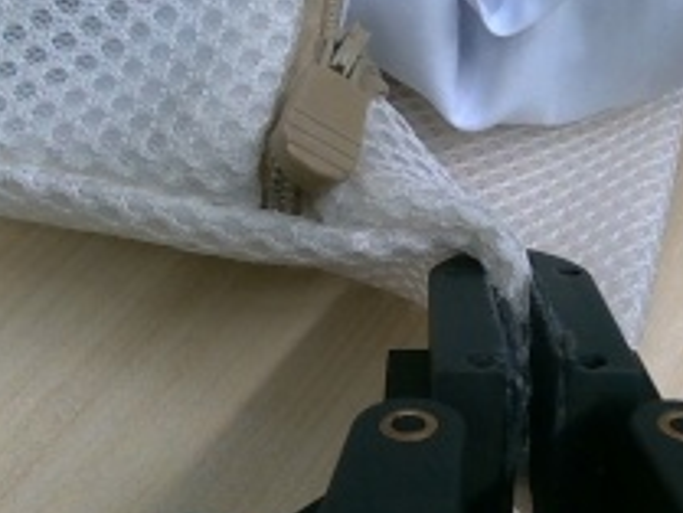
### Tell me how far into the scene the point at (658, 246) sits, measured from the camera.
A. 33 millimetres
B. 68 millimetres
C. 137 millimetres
C. 137 millimetres

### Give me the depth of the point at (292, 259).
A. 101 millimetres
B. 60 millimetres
A. 101 millimetres

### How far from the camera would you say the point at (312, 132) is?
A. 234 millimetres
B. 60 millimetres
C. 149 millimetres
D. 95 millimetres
D. 95 millimetres

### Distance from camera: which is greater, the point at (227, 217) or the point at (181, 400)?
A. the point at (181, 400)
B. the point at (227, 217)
A. the point at (181, 400)

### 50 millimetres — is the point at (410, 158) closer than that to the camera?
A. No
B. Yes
A. No

